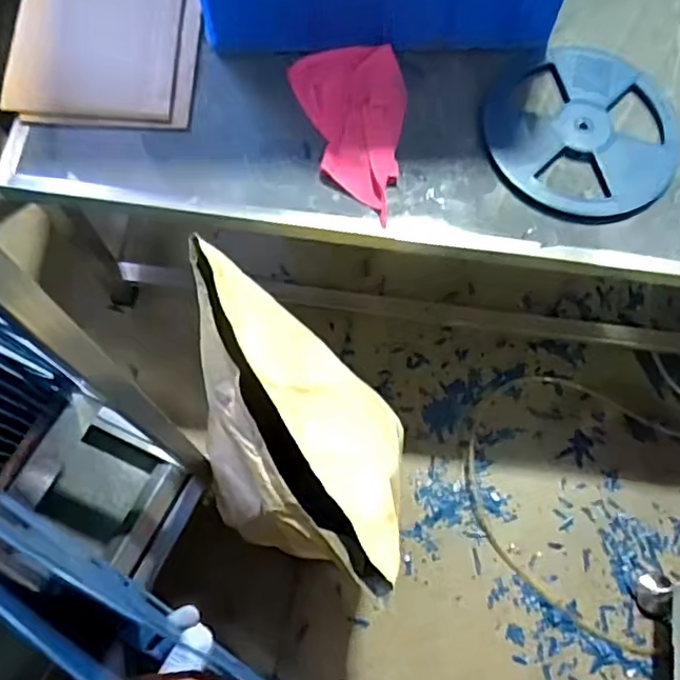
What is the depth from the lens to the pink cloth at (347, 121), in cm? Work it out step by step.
Opposite edges: (323, 52), (385, 227)
Physical span across the view: about 28.8 cm
Span in pixels = sqrt((385 - 323)^2 + (227 - 52)^2) = 186 px
Focal length: about 640 px
Depth = focal length * physical span / span in pixels = 640 * 28.8 / 186 = 99.1 cm
